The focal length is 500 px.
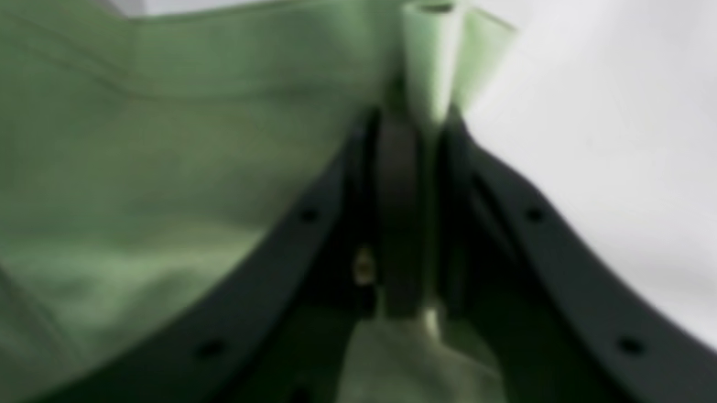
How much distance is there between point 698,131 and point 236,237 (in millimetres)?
111

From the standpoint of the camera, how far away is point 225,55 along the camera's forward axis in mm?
124

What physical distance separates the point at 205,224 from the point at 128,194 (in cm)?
2.1

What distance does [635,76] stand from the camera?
10.4cm

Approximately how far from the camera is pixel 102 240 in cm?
13.6

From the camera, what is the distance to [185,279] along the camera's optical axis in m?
0.133

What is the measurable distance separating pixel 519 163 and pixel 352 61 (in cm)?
4.6

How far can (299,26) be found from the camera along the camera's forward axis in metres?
0.118

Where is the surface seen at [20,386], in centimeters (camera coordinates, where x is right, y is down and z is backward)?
(-8.8, 4.8, -14.8)

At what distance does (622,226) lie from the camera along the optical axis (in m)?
0.107

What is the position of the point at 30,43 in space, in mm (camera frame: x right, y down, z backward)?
(-81, -40, -134)

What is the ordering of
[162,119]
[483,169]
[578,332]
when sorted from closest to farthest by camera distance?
[578,332]
[483,169]
[162,119]

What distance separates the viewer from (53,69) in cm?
13.4

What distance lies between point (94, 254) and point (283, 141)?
2.18 inches

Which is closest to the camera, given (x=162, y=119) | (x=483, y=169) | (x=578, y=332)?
(x=578, y=332)

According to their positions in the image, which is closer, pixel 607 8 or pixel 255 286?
pixel 255 286

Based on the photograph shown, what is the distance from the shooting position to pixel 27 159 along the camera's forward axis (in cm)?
13.7

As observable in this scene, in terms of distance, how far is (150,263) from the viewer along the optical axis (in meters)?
0.134

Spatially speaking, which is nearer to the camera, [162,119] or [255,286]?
[255,286]

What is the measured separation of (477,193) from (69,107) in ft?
0.348

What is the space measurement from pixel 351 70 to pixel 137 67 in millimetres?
55

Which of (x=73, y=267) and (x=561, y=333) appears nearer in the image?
(x=561, y=333)

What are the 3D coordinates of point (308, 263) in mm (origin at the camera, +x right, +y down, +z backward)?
(-7, 9, -74)
